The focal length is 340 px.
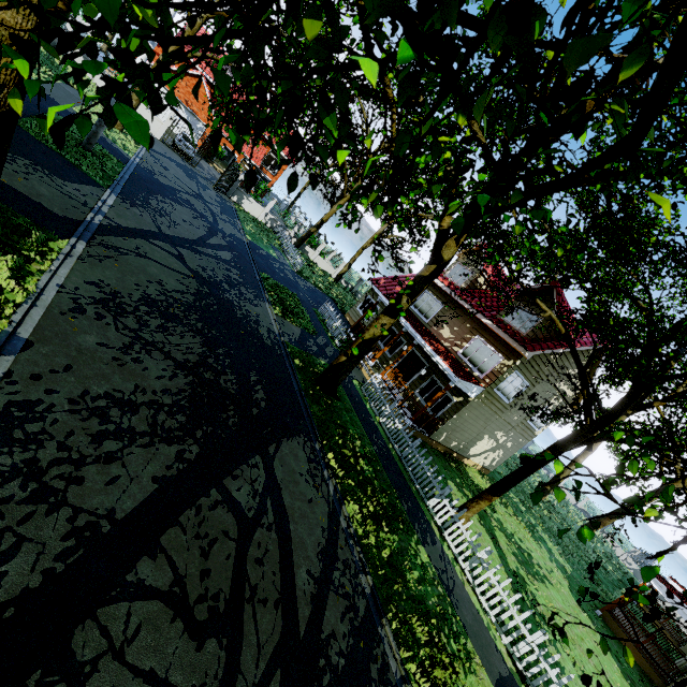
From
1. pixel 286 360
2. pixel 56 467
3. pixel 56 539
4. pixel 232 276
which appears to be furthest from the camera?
pixel 232 276

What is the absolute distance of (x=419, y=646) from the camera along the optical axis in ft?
22.0

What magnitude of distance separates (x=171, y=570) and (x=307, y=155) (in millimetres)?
5200

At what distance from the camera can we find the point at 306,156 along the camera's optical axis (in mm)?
2648

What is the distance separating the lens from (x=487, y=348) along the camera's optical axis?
54.9 ft

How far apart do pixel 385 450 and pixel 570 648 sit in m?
8.63

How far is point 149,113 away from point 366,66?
31.8 metres

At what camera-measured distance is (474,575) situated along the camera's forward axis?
10.3 m

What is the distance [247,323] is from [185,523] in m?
8.09

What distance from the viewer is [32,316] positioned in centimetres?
592

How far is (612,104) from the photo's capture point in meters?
2.21

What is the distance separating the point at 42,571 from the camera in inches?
142

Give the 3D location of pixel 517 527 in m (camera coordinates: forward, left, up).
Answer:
(17.75, -9.01, -9.51)

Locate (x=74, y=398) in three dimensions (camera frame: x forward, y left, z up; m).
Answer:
(5.32, 4.16, -0.86)

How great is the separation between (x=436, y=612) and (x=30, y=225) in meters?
12.5

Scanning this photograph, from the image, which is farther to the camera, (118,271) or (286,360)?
(286,360)

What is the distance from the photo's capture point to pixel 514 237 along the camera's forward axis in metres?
41.5

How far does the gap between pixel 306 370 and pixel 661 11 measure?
1153cm

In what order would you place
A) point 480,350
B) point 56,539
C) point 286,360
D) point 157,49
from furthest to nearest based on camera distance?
point 157,49, point 480,350, point 286,360, point 56,539

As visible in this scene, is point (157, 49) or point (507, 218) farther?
point (157, 49)

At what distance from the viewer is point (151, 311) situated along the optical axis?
337 inches

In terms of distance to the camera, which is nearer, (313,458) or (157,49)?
(313,458)

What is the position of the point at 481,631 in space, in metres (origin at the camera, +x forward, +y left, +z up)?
(8.46, -3.40, -7.10)
